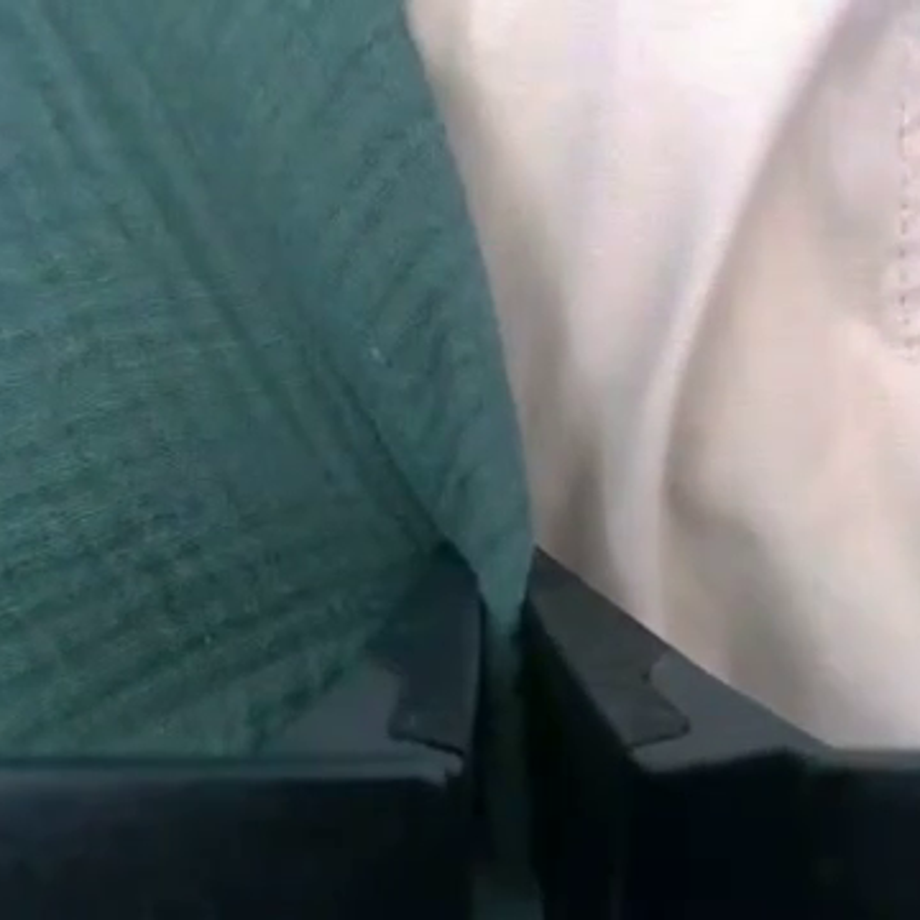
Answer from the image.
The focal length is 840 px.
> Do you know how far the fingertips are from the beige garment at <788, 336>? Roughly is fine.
6 centimeters
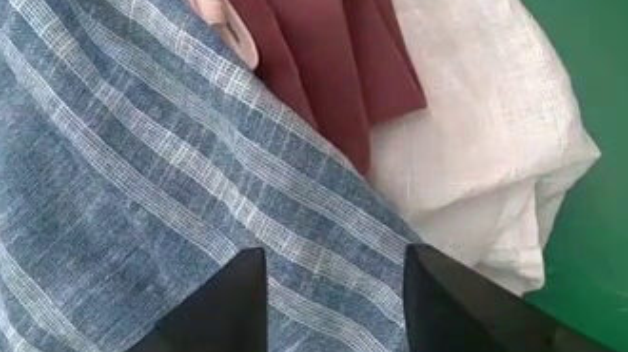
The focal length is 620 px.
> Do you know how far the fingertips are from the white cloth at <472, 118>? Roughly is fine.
12 centimeters
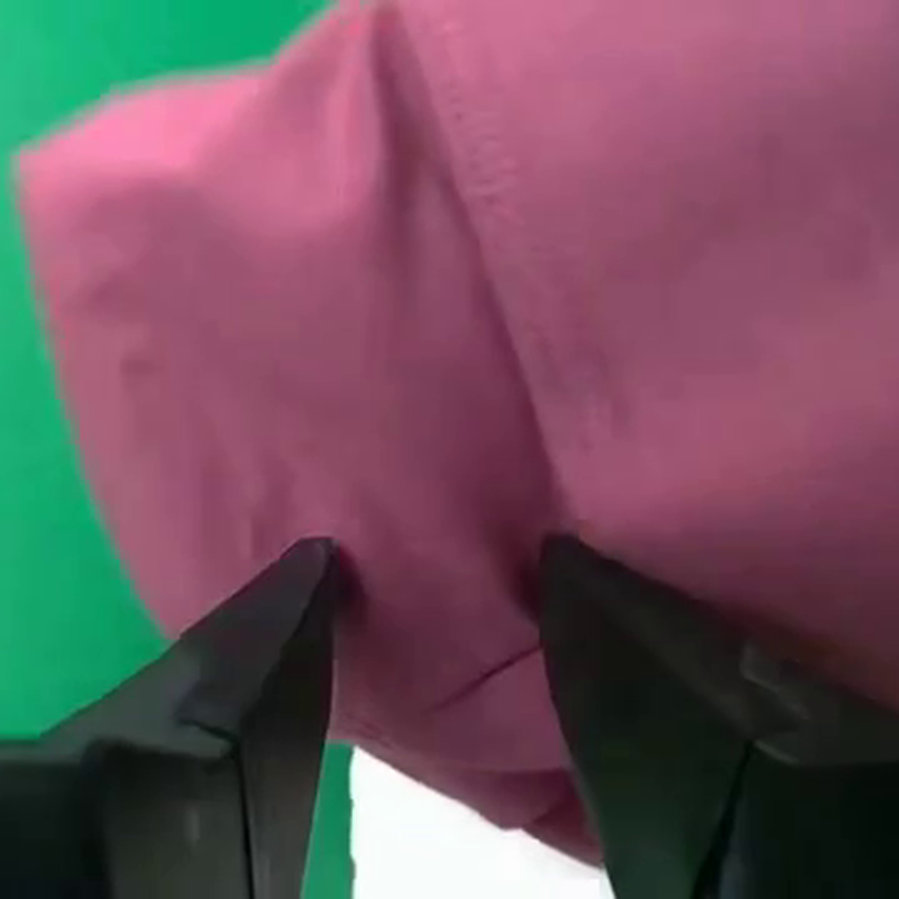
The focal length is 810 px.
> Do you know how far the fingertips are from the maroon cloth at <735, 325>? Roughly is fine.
5 centimeters
